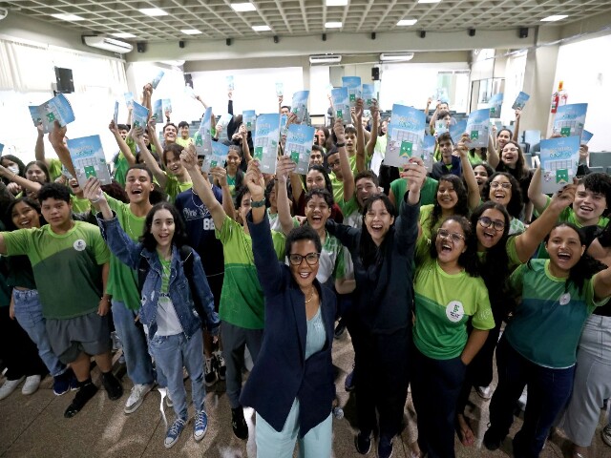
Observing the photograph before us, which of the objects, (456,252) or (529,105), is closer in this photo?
(456,252)

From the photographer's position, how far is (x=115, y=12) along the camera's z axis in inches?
275

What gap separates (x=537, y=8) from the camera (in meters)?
7.70

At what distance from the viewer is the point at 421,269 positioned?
189 cm

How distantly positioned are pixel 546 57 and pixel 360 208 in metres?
10.7

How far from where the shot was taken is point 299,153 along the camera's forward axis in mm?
2195

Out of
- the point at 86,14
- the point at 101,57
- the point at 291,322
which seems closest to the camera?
the point at 291,322

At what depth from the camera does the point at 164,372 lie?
86.0 inches

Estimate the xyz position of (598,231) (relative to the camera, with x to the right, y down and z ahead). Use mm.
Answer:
(1684, 14, 1980)

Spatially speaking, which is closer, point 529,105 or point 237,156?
point 237,156

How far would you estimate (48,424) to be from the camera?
2.44 meters

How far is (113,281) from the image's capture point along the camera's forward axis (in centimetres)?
234

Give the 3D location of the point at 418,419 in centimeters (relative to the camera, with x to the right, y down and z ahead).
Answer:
(66, 111, 201)

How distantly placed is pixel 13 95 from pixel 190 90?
3.93 m

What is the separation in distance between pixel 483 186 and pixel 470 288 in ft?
4.79

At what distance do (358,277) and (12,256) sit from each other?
241 centimetres

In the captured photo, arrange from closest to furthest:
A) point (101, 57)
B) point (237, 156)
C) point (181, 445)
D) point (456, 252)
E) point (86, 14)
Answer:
point (456, 252)
point (181, 445)
point (237, 156)
point (86, 14)
point (101, 57)

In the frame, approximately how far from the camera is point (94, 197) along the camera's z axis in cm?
183

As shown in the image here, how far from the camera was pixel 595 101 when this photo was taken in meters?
8.11

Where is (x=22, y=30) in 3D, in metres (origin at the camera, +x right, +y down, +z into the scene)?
(-5.56, -3.91, 6.75)

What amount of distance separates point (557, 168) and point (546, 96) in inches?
423

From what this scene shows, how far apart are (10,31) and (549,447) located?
31.8 ft

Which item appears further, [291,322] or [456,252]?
[456,252]
